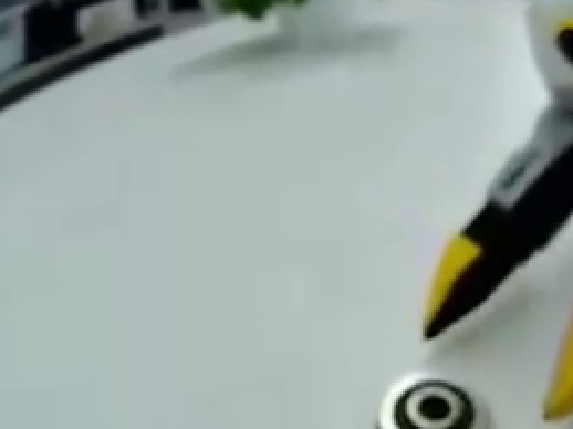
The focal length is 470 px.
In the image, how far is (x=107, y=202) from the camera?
1.285 ft

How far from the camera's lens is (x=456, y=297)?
0.622 ft

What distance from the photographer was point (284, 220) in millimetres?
320

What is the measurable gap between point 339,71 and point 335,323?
47.4 cm

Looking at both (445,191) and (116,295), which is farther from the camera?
(445,191)

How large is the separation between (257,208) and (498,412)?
0.22 metres

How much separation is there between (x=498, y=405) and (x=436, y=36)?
78.2 centimetres

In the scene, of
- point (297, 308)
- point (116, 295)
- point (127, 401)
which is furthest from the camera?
point (116, 295)

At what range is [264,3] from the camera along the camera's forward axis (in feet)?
2.46

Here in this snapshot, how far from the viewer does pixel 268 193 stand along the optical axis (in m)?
0.35

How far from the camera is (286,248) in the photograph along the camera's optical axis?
291 mm

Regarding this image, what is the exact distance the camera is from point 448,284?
0.625 feet

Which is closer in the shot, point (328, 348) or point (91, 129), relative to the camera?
point (328, 348)

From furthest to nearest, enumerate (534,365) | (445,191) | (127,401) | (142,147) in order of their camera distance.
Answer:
(142,147) > (445,191) > (127,401) > (534,365)

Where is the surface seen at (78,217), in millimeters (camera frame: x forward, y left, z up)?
(379, 182, 2)

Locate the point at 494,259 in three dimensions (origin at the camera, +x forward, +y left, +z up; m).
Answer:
(0.189, -0.090, -0.019)

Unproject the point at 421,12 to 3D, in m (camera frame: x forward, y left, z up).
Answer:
(1.107, -0.313, 0.532)

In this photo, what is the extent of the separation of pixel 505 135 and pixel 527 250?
9.46 inches

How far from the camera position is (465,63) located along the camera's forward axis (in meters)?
0.62

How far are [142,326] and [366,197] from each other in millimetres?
174

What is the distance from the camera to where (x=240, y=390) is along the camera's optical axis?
0.671 feet

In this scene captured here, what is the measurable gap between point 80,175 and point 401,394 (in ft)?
1.33

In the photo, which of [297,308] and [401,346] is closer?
[401,346]
